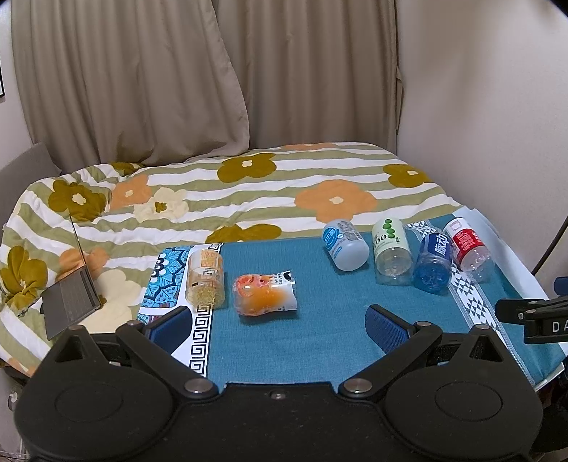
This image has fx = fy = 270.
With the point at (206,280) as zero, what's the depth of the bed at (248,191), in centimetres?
66.4 cm behind.
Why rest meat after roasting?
Resting lets the juices settle so less runs out when it is cut.
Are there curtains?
Yes, closed ones.
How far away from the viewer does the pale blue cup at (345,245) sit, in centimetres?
Its depth is about 40.9 cm.
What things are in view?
Several clear patterned containers, a blue patterned cloth, a striped floral bedspread, curtains, a dark flat object and black gripper parts.
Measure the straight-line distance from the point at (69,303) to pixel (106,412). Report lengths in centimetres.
Close to 85.1 cm.
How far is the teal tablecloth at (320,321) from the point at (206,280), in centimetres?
The distance is about 17.3 cm.
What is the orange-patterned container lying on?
The blue cloth.
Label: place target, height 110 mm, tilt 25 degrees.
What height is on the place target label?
The place target height is 110 mm.
